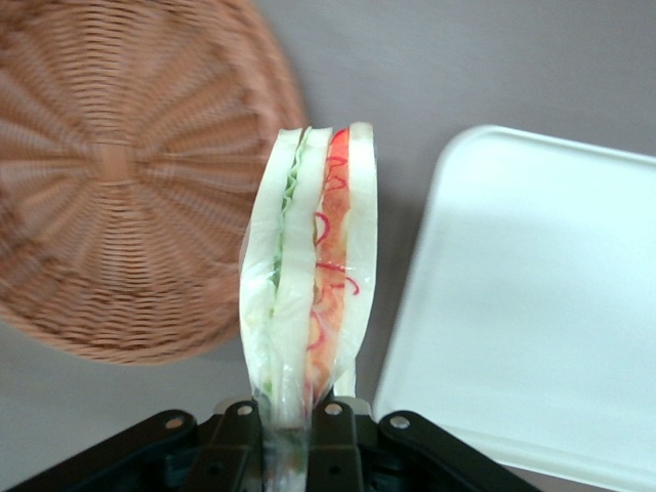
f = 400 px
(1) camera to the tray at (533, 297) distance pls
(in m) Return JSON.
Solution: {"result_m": 0.304}
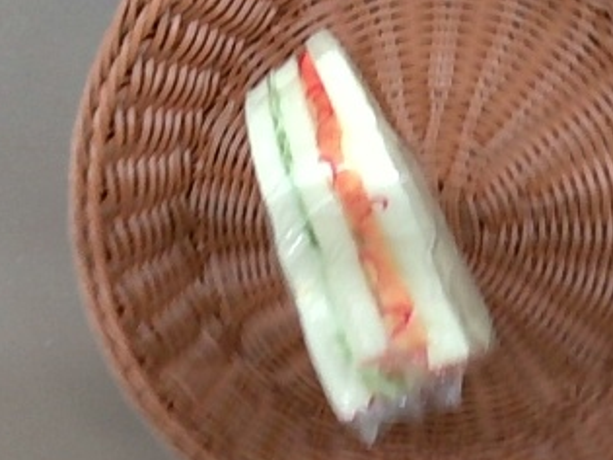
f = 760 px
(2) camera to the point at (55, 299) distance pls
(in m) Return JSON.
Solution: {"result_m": 0.388}
